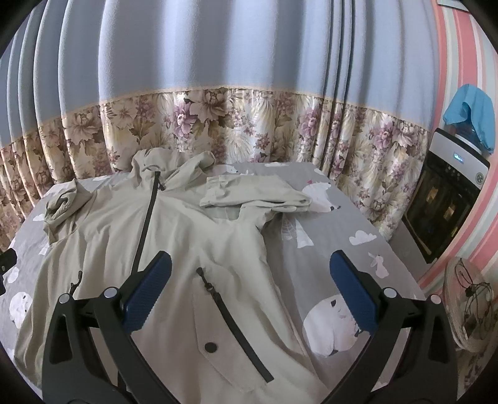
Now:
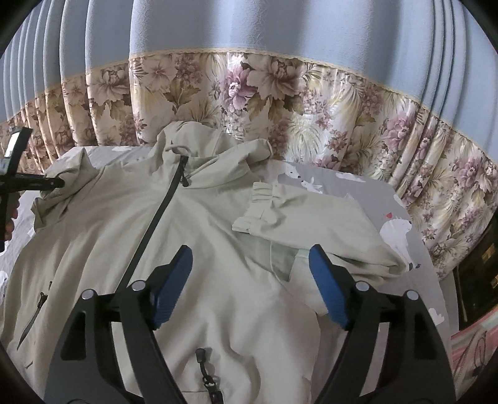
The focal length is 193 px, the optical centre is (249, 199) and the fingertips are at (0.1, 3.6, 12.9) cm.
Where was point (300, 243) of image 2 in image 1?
[241, 200]
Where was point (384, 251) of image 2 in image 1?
[295, 193]
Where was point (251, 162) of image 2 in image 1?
[202, 167]
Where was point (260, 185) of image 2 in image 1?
[210, 178]
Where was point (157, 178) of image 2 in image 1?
[141, 189]
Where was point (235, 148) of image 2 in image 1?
[190, 160]
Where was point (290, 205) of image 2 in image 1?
[231, 185]
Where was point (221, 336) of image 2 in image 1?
[209, 257]
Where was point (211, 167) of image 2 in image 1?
[177, 175]
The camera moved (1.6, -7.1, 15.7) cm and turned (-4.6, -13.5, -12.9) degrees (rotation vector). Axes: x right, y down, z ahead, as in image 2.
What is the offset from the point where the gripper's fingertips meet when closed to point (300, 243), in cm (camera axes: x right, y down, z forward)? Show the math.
In image 1: (241, 200)
Lens distortion: small
Without the rotation = (241, 200) rotated by (4.6, 13.5, 12.9) degrees = (288, 188)
Parallax in y = 188 − 243 = -55 px
Pixels from centre = 188 − 199 = -11 px
Depth = (focal length × move down − pixels from centre × move ahead) ÷ parallax = (193 × (-7.1) − (-11) × 15.7) ÷ (-55) = (-1370.3 − (-172.7)) ÷ (-55) = -1197.6 ÷ (-55) = 21.8 cm
Right of the camera ≈ 6.1 cm
Down from the camera ≈ 5.2 cm
From the fingertips = (right, down, depth) − fingertips = (6.1, 5.2, 21.8) − (0.1, 3.6, 12.9) = (6.0, 1.6, 8.9) cm
Between the fingers? no
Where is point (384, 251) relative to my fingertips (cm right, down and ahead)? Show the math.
In image 1: (295, 193)
Lens distortion: too large to triangulate
Estimated depth ≈ 17.6 cm
Right of the camera ≈ 15.7 cm
Down from the camera ≈ 6.1 cm
From the fingertips = (right, down, depth) − fingertips = (15.7, 6.1, 17.6) − (0.1, 3.6, 12.9) = (15.6, 2.5, 4.7) cm
Between the fingers? no
